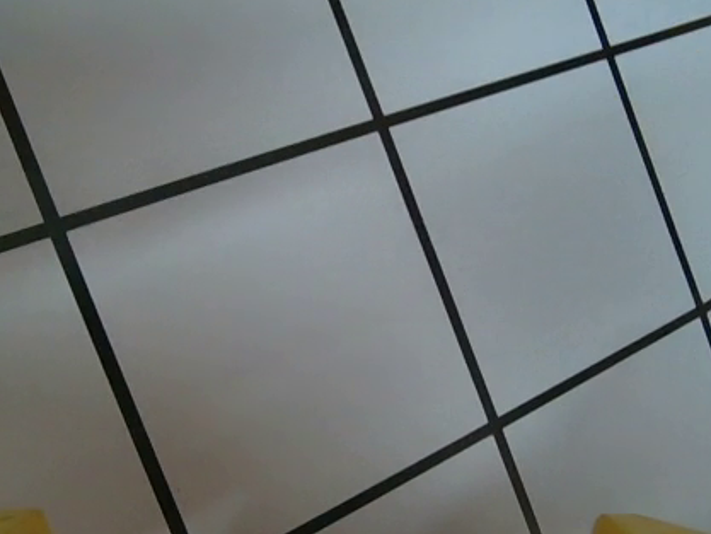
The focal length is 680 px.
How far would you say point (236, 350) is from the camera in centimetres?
18.1

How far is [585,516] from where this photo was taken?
8.74 inches

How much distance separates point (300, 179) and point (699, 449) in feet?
0.571

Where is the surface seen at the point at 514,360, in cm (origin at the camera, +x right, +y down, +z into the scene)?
(5.0, 3.0, 21.8)

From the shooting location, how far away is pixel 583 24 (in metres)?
0.249

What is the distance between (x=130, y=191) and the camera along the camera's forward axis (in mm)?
175

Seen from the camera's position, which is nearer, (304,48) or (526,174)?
(304,48)

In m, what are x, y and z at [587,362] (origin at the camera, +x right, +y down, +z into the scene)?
(0.078, 0.032, 0.230)

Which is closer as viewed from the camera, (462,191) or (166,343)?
(166,343)

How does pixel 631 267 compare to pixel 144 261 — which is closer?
pixel 144 261

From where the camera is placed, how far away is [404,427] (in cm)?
19.9

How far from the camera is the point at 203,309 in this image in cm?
17.9

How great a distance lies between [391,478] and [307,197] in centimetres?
8.5

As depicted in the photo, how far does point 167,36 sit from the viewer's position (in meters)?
0.185

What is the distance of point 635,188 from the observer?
249 millimetres

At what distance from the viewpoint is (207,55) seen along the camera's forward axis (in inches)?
7.43

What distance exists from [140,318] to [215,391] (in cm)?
2.8

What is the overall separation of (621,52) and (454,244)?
105 mm

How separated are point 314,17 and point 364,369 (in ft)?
0.346

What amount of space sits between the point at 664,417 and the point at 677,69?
0.430 ft

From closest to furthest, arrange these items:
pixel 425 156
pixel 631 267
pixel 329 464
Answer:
1. pixel 329 464
2. pixel 425 156
3. pixel 631 267

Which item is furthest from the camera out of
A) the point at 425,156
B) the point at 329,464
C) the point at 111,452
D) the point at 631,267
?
the point at 631,267

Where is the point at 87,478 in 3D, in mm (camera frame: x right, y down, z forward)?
(-67, 53, 161)
